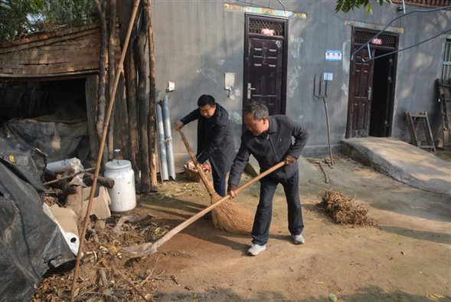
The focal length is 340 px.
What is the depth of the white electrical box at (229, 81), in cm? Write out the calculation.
Edges: (230, 72), (228, 90)
Real size ≈ 36.6 cm
Size in pixels = √((230 - 228)² + (90 - 72)²) = 18 px
Depth = focal length × real size / size in pixels = 340 × 36.6 / 18 = 691.3 cm
